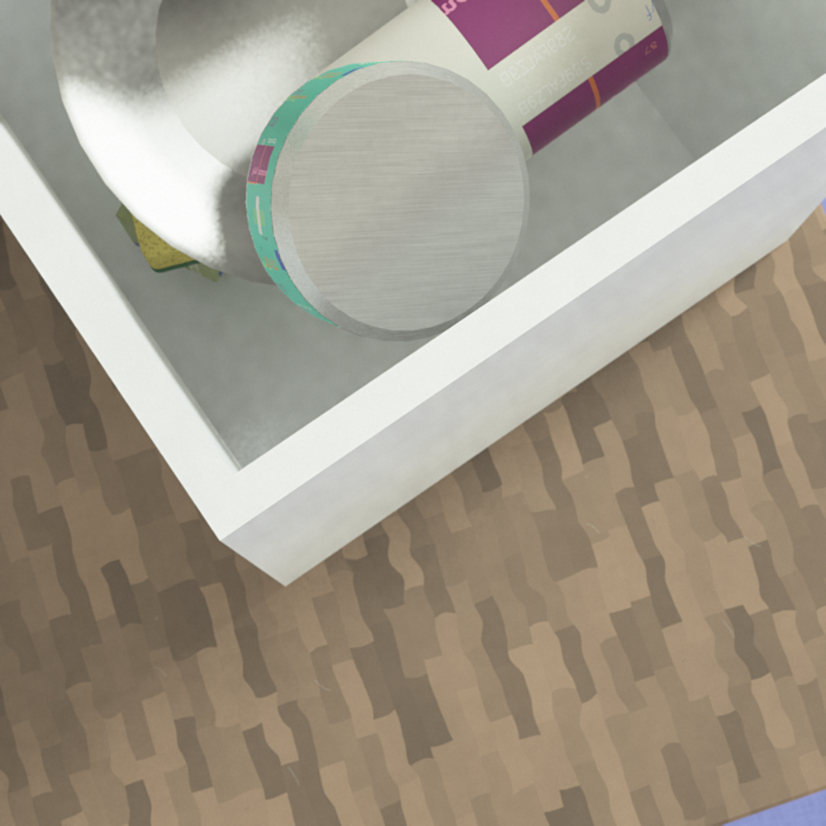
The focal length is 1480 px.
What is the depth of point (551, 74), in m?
0.49
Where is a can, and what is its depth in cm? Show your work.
Position in the image: (388, 198)
Endpoints: (246, 200), (529, 200)
Size in pixels = 529 - 246 = 283 px
Physical size ≈ 8.8 cm
Distance = focal length · physical size / size in pixels = 1480 · 8.8 / 283 = 46.0 cm
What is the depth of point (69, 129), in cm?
63.9
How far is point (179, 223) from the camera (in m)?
0.52
